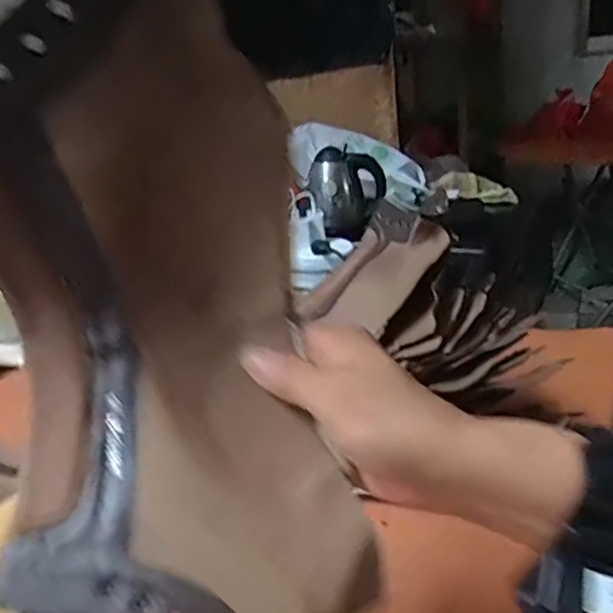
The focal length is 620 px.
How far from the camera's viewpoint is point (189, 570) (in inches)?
10.31

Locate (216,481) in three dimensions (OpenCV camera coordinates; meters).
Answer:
(-0.041, 0.080, 0.283)

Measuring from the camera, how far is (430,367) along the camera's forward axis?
0.429 metres

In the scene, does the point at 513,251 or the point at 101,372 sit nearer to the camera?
the point at 101,372

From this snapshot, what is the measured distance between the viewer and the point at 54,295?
0.954 ft

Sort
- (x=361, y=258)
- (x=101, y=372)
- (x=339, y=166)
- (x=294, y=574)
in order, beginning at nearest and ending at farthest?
(x=294, y=574), (x=101, y=372), (x=361, y=258), (x=339, y=166)

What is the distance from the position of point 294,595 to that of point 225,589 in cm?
3.0

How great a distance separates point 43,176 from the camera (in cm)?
27.3

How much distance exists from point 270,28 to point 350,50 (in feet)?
1.083

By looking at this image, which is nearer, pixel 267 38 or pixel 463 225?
pixel 463 225

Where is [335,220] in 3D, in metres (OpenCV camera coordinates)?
(0.063, -0.170, 1.314)

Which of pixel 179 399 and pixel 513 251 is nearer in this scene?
pixel 179 399

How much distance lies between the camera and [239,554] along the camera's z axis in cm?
26.8

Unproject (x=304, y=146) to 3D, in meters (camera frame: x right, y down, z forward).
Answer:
(0.001, -0.344, 1.447)

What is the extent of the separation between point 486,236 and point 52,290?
1104 mm

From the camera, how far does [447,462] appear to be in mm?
258

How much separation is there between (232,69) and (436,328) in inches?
8.68

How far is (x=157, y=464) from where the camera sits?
0.283m

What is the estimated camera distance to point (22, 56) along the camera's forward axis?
0.255 meters

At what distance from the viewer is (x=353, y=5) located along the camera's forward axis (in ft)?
4.735

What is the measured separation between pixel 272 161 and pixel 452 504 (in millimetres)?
172

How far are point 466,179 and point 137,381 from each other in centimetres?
121.6

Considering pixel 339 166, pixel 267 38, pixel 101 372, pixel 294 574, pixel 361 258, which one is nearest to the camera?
pixel 294 574
